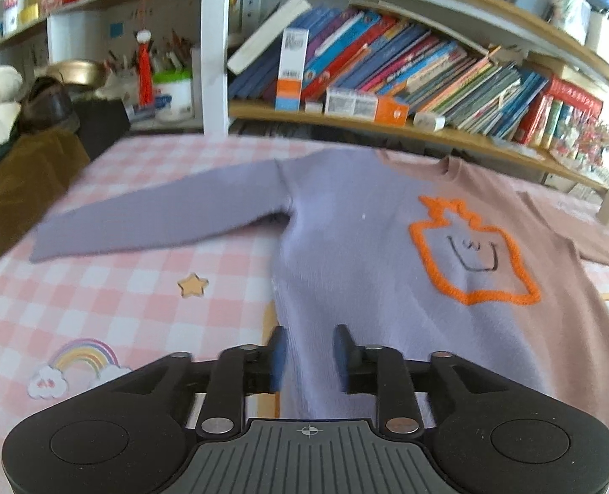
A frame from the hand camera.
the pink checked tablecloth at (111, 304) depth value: 8.9 in
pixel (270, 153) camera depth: 18.2 in
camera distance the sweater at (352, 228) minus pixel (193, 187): -1.9 in
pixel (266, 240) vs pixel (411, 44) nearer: Pixel (266, 240)
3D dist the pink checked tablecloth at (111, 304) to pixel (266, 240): 6.1 in
